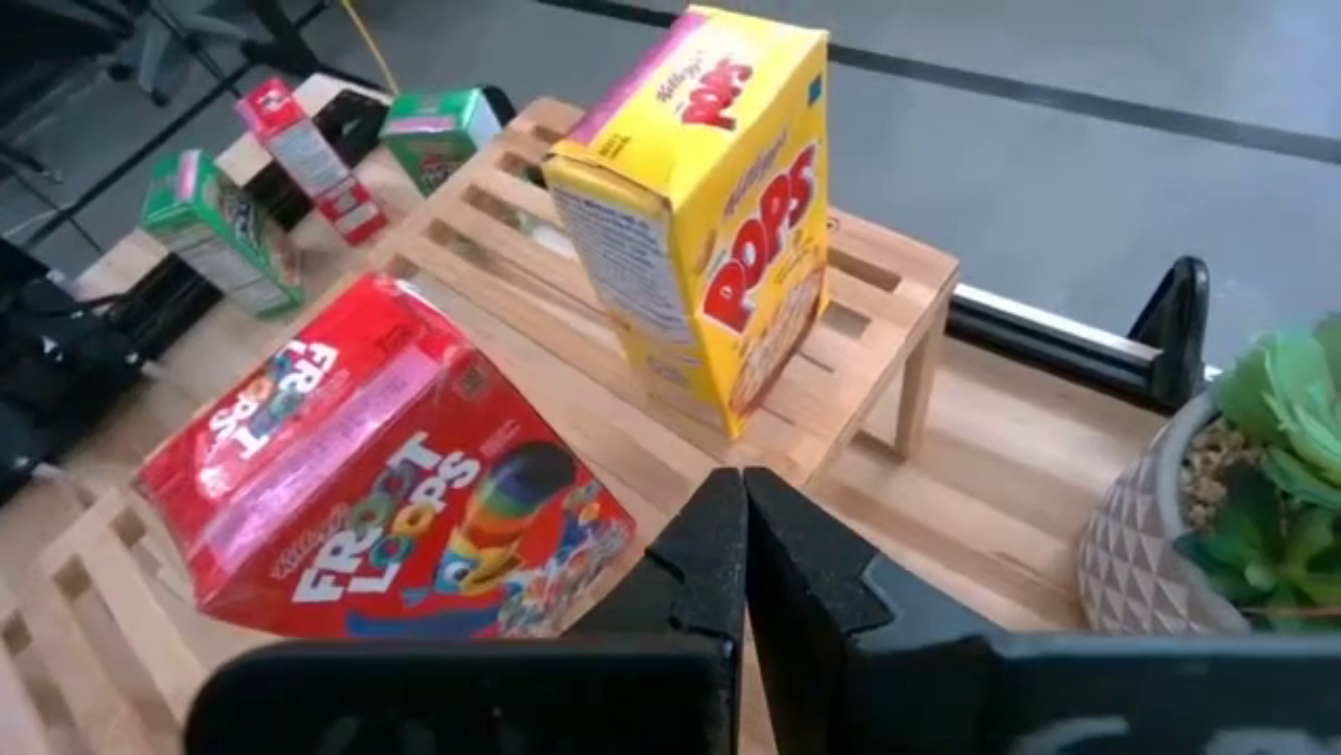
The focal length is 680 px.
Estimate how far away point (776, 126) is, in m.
0.17
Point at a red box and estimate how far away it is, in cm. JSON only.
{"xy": [380, 502], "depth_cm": 14.5}
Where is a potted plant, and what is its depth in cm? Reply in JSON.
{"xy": [1207, 542], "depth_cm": 23.5}
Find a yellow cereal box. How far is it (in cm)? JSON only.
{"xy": [686, 170], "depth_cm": 15.6}
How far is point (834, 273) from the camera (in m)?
0.28
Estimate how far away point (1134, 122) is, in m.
1.58
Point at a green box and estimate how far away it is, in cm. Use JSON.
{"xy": [206, 221], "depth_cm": 50.4}
